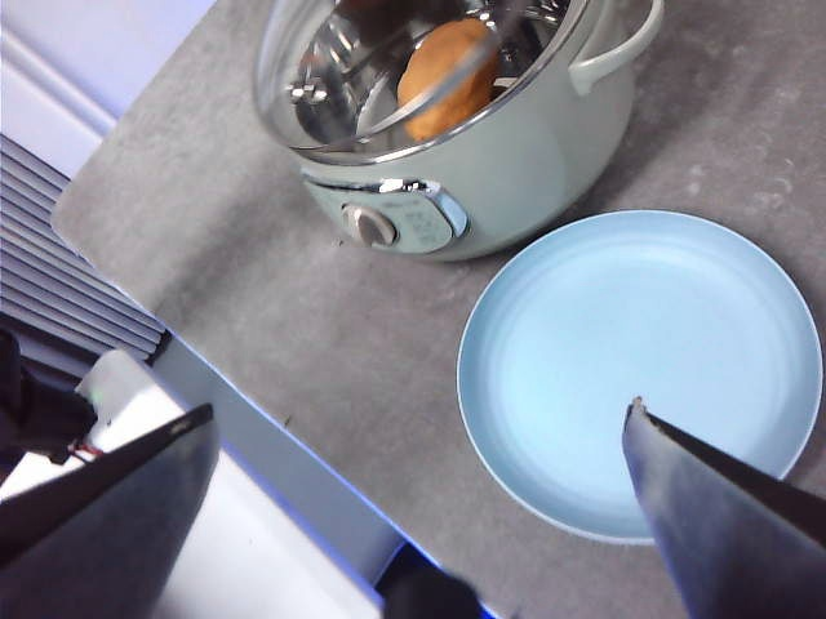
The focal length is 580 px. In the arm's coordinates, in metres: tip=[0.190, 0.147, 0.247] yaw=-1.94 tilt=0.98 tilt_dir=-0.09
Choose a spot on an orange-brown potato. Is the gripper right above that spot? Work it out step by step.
Orange-brown potato: at (442, 72)
Where the gripper would land: (582, 566)
Error right in the picture ~ -0.036 m
Error up in the picture ~ 0.292 m
Picture right, in the arm's axes = (cos(yaw), sin(yaw)) = (cos(-1.94), sin(-1.94)) = (-0.361, -0.933)
Picture up, in the arm's axes = (-sin(yaw), cos(yaw)) = (0.933, -0.361)
Move = error right * picture right + error up * picture up = -0.036 * (-0.361, -0.933) + 0.292 * (0.933, -0.361) = (0.285, -0.072) m
Goal = tip + move = (0.190, 0.147) + (0.285, -0.072) = (0.475, 0.075) m
Length of the move = sqrt(0.285**2 + (-0.072)**2) = 0.294 m
Lined up (within 0.02 m)? 0.294 >= 0.02, so no
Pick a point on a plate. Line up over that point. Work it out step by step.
Plate: at (645, 368)
Where the gripper would land: (582, 566)
Error right in the picture ~ 0.054 m
Error up in the picture ~ 0.105 m
Picture right, in the arm's axes = (cos(yaw), sin(yaw)) = (cos(-1.94), sin(-1.94)) = (-0.361, -0.933)
Picture up, in the arm's axes = (-sin(yaw), cos(yaw)) = (0.933, -0.361)
Move = error right * picture right + error up * picture up = 0.054 * (-0.361, -0.933) + 0.105 * (0.933, -0.361) = (0.078, -0.088) m
Goal = tip + move = (0.190, 0.147) + (0.078, -0.088) = (0.268, 0.059) m
Length of the move = sqrt(0.078**2 + (-0.088)**2) = 0.118 m
Lined up before the move (within 0.02 m)? 0.118 >= 0.02, so no
